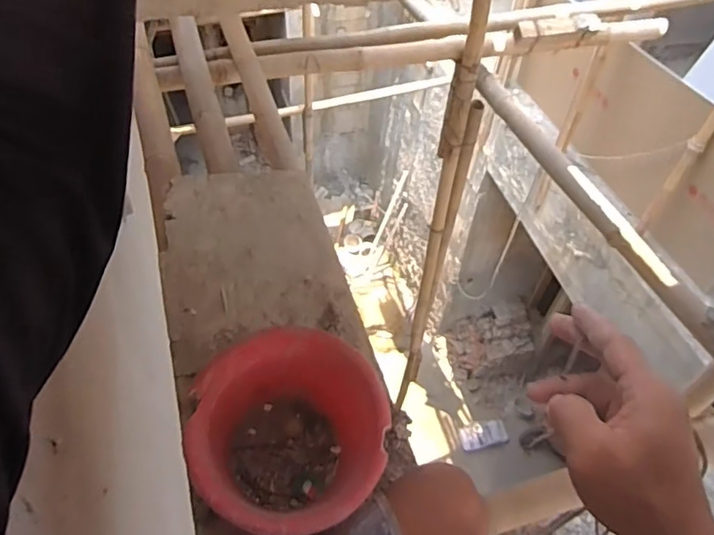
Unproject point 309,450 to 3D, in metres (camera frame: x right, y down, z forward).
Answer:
(-0.072, 0.274, 0.843)

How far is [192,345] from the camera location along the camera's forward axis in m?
0.963

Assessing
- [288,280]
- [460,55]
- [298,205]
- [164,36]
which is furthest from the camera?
[460,55]

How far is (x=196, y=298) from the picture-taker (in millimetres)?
1029

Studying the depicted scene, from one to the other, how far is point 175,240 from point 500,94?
1.254 m

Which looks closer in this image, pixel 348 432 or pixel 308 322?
pixel 348 432

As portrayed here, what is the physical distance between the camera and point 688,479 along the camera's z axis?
29.7 centimetres

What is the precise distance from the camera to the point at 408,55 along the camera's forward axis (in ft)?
6.242

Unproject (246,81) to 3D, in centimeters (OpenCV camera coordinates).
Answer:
(-30.8, -51.6, 156.1)

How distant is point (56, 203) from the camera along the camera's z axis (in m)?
0.223

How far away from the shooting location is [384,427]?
73.3 cm

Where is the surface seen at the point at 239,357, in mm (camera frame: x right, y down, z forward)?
(-162, 124, 771)

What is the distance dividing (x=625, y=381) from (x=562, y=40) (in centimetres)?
199.7

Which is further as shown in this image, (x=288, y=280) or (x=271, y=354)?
(x=288, y=280)

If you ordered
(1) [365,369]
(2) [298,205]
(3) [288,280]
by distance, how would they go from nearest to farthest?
(1) [365,369] < (3) [288,280] < (2) [298,205]

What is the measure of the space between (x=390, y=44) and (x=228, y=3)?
1.009 meters

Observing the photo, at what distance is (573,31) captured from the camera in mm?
1988

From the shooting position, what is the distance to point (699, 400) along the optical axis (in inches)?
58.88

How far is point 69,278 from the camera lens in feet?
0.807

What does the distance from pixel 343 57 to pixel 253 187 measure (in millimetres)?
786

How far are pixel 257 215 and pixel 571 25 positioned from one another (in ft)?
4.769

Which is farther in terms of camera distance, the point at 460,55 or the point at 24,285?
the point at 460,55

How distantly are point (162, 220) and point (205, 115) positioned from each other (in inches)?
14.14
